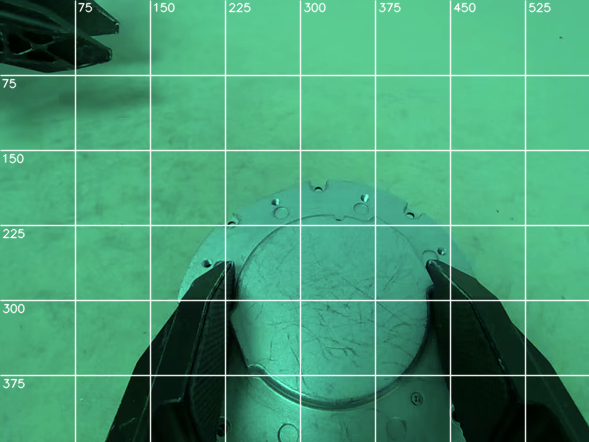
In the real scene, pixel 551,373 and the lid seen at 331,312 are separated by 4.7 cm, point to point.
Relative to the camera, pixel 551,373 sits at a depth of 6.5 cm.
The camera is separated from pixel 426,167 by 16.2 cm.
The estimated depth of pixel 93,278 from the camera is 13.5 cm.
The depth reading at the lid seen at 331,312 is 9.5 cm.
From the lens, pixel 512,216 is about 14.5 cm away.
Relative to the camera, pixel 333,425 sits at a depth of 8.2 cm.
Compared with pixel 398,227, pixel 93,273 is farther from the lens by 2.4 cm.
